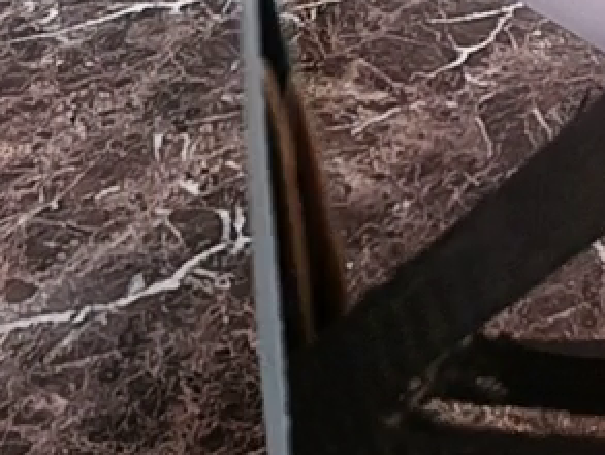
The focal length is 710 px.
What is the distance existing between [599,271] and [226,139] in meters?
0.236

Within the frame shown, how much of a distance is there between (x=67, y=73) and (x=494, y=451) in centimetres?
44.6

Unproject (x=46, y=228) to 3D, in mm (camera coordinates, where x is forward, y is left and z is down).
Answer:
(362, 136, 1)

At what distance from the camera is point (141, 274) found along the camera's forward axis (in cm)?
35.0

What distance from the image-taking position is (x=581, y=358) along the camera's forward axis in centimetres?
10.4

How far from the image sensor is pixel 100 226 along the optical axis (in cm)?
36.8

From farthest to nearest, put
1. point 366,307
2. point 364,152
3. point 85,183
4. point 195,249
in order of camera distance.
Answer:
point 364,152 > point 85,183 > point 195,249 > point 366,307

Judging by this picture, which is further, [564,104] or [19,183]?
[564,104]

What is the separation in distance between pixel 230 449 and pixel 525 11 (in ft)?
1.596

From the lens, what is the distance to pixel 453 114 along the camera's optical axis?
0.474m

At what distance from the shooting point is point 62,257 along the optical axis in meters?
0.350

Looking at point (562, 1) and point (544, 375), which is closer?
point (544, 375)

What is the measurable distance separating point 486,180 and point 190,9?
266 millimetres

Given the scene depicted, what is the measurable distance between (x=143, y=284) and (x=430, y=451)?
28.6 centimetres

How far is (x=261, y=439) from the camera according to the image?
11.58 inches

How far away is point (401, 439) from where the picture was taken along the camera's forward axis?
7.6cm

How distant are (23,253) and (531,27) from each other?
45.7cm

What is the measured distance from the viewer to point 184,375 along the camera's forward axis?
312 millimetres

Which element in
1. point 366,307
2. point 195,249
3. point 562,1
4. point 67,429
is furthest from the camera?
point 562,1

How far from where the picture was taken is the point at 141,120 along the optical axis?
432 mm

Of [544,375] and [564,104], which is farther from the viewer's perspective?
[564,104]

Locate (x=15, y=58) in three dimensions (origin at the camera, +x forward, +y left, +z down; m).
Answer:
(0.465, 0.203, -0.119)

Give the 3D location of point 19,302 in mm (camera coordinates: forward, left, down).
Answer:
(327, 138, 37)
